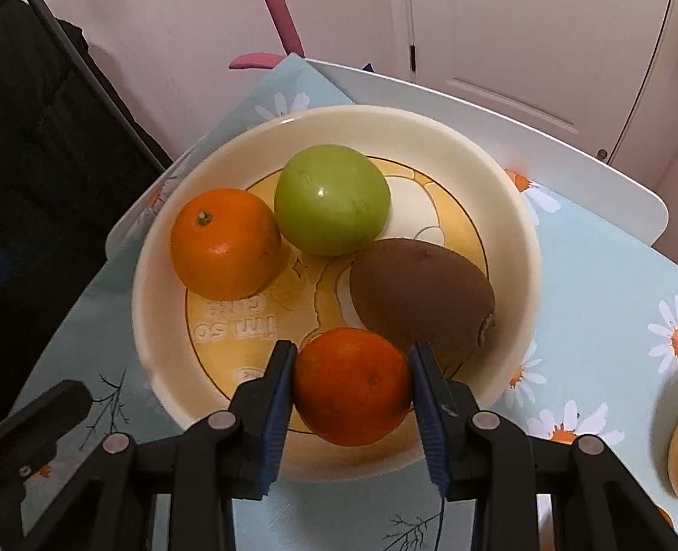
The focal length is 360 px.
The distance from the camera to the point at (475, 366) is 135 mm.
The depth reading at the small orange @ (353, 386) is 101 mm.
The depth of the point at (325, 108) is 204 mm.
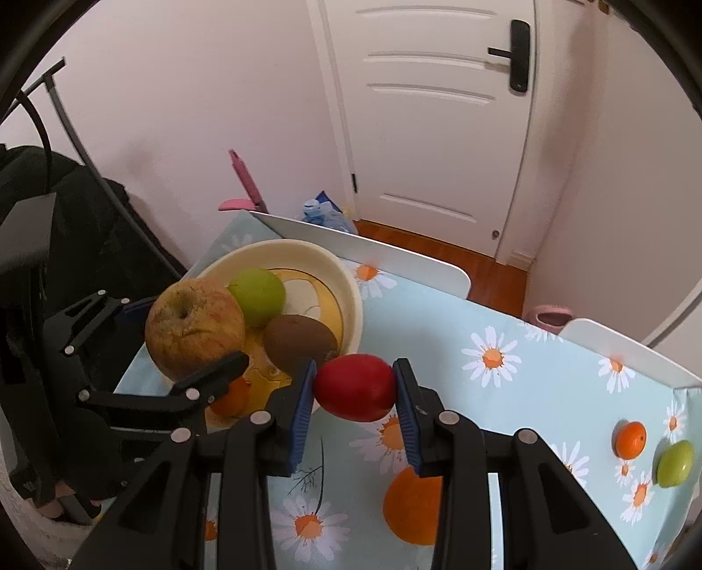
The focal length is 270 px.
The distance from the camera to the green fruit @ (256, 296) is 216 mm.
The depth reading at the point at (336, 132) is 1048 mm.
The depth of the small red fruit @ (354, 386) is 99 mm.
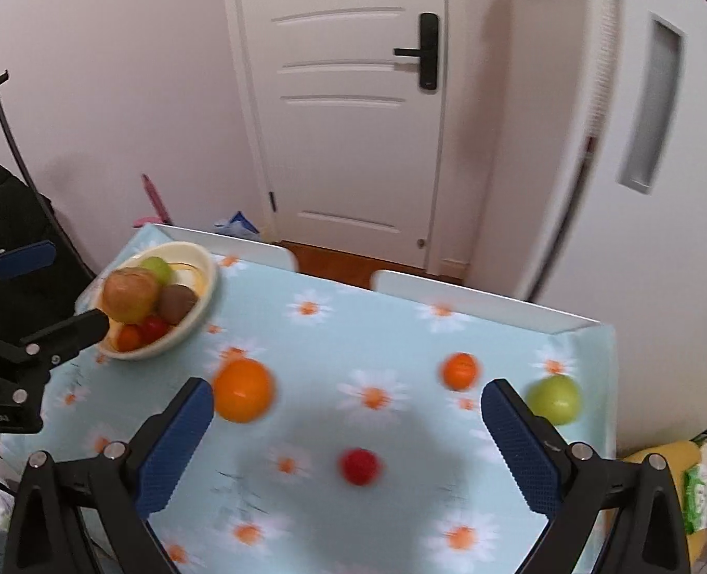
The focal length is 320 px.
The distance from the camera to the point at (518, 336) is 318 mm.
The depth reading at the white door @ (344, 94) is 998 mm.
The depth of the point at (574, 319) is 289 mm.
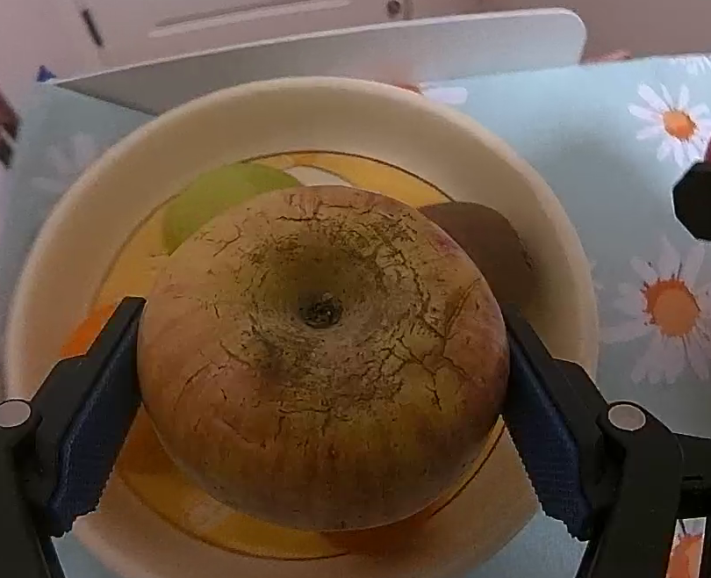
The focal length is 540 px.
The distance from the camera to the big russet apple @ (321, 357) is 81 mm.
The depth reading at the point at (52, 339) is 176 mm.
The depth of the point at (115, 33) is 1080 mm.
